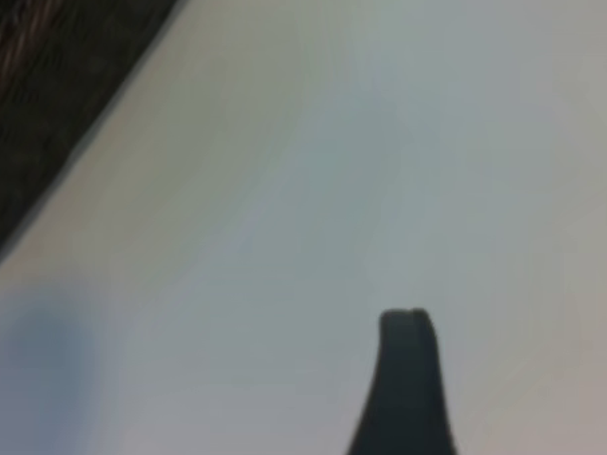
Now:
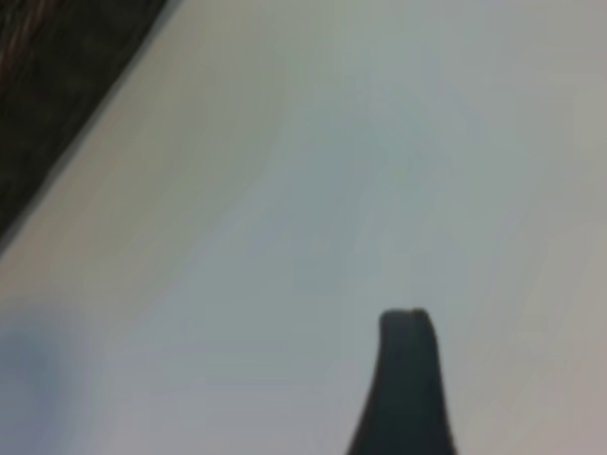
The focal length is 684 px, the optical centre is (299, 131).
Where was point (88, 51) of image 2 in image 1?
[109, 34]
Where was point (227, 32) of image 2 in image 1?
[246, 16]
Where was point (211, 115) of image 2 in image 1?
[230, 99]
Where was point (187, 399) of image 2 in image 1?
[205, 378]
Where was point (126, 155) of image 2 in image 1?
[145, 138]
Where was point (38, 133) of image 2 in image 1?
[59, 115]
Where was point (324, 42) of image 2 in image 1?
[343, 26]
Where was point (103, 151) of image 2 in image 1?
[123, 134]
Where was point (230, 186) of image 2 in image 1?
[248, 170]
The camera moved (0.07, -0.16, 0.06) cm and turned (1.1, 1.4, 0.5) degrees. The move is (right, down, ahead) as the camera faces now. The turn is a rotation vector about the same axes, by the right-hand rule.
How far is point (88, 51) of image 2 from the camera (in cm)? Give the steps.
Same point in image 1: (109, 34)
Lens distortion: small
Without the rotation = (109, 34) rotated by (-1.1, -1.4, -0.5) degrees = (91, 48)
Disparity in x = 91 - 88 = 3 px, too small to triangulate
Depth ~ 37.9 cm
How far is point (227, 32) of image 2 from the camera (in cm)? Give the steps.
Same point in image 1: (246, 16)
Lens distortion: small
Without the rotation = (246, 16) rotated by (-1.1, -1.4, -0.5) degrees = (228, 30)
Disparity in y = 30 - 32 = -2 px, too small to triangulate
Depth ~ 41.5 cm
